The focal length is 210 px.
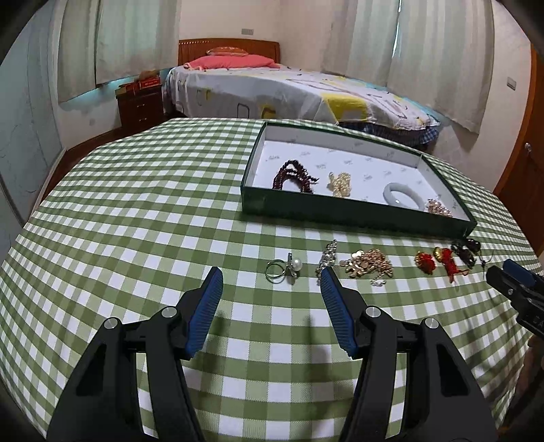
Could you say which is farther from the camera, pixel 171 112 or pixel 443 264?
pixel 171 112

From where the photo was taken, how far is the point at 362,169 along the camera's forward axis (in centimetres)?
31.8

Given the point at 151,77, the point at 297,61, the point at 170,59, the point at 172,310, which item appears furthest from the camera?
the point at 297,61

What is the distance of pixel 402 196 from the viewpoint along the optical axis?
10.69 inches

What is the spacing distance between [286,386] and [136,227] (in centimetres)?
20.1

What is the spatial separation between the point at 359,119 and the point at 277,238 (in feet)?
2.029

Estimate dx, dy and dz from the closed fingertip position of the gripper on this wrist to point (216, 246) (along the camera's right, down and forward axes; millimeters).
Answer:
(-51, -10, 54)

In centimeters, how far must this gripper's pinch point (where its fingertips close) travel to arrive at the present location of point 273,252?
5.4

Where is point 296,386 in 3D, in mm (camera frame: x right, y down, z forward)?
(16, 108, 103)

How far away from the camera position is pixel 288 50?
82.09 inches

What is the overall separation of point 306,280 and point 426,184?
1.084ft

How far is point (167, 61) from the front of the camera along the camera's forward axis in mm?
1504

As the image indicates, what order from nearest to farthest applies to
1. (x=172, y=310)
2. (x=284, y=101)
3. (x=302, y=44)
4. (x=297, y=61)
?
(x=172, y=310) < (x=284, y=101) < (x=302, y=44) < (x=297, y=61)

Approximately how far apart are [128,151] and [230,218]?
29.5 cm

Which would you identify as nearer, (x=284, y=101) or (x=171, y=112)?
(x=284, y=101)

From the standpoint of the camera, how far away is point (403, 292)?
0.158 metres

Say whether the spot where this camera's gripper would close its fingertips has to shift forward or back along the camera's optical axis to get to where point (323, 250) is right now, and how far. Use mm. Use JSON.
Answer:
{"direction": "forward", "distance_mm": 60}

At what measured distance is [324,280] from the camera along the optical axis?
0.112 metres

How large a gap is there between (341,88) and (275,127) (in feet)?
2.213

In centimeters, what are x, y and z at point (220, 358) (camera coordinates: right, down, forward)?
(-3.4, 9.2, 11.4)

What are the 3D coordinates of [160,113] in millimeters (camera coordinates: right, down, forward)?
(-1086, -1036, 1647)

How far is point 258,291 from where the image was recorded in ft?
0.510

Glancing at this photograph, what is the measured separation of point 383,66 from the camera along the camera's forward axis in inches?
50.39

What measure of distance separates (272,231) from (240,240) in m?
0.033

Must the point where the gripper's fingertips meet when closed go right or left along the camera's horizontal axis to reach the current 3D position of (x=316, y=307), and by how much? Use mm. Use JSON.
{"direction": "right", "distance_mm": 34}

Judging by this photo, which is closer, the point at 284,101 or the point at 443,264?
the point at 443,264

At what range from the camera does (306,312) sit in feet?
0.475
